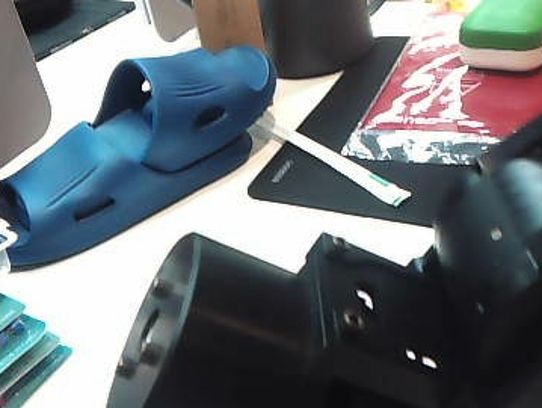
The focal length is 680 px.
Prompt: Give a pixel on a dark blue slipper, and its distance along the optical axis in cm.
Response: <142, 145>, 61 centimetres

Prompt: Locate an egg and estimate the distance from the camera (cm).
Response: Not in frame

Prompt: Find the distance between the green box at <511, 27> and the point at <23, 241>. No need to be exact.
Response: 50 centimetres

Prompt: Which one's further back, the point at <242, 289> or the point at <159, 147>?
Response: The point at <159, 147>

Prompt: For this image, determine the depth of the point at <103, 12>. No need to be exact.
Response: 111 centimetres

